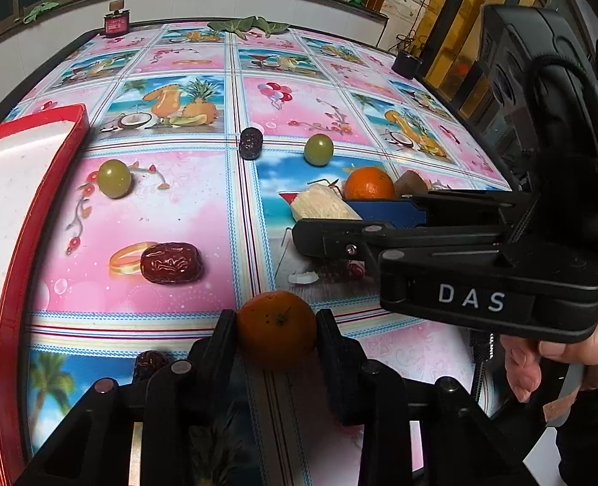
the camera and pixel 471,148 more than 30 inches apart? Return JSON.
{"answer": false}
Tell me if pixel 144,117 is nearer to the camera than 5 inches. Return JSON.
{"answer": false}
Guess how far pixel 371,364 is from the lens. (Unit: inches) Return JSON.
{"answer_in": 3.1}
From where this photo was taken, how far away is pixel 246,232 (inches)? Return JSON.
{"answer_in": 6.2}
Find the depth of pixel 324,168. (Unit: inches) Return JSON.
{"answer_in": 8.3}
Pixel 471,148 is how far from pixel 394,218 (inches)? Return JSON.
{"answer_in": 14.5}
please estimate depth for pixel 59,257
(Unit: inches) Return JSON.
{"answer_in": 4.4}
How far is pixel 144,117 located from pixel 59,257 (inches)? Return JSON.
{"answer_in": 6.0}
